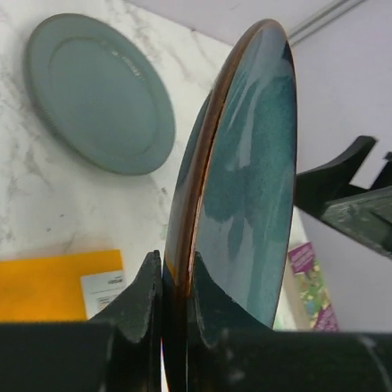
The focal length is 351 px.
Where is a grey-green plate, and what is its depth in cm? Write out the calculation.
Pixel: (99, 94)
Opposite edges: (34, 29), (165, 160)
Apparent size = √((165 - 34)² + (160 - 29)²) = 185 px
Real size ≈ 21.9 cm
Depth = focal length · real size / apparent size = 351 · 21.9 / 185 = 41.6 cm
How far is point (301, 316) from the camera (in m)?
0.638
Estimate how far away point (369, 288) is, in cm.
78.1
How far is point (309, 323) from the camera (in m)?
0.635
